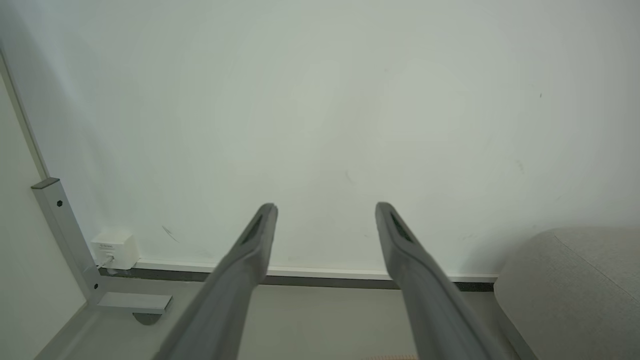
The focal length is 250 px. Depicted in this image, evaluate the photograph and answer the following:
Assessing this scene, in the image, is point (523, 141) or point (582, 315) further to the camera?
point (523, 141)

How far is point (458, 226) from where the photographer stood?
671mm

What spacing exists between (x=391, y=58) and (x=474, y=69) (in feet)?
0.587

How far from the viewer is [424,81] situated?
507mm

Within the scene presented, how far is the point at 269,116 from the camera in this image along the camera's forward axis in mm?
533

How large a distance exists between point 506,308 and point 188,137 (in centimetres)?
86.5

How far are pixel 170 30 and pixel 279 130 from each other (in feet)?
0.917

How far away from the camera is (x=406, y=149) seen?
57.1 cm

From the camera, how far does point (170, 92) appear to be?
0.506m

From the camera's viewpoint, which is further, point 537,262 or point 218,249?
point 218,249

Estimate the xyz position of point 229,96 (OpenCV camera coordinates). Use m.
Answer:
(-0.191, -0.199, 0.513)

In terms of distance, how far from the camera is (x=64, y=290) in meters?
0.490

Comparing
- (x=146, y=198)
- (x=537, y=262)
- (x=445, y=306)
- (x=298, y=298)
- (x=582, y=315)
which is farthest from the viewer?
(x=298, y=298)

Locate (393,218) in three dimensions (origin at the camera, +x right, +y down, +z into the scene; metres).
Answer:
(0.029, 0.011, 0.096)

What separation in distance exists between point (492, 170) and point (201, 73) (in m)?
0.707

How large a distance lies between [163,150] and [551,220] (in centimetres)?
104.4

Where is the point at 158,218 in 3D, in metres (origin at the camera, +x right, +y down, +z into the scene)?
(-0.428, 0.076, 0.638)

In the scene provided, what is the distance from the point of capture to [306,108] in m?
0.527

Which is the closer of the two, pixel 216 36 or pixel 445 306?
pixel 445 306

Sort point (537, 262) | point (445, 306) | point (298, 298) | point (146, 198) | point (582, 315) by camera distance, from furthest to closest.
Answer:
point (298, 298), point (146, 198), point (537, 262), point (582, 315), point (445, 306)

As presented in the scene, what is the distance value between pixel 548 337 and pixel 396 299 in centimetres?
35.3

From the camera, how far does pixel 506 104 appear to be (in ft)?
1.733

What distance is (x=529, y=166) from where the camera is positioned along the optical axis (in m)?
0.595
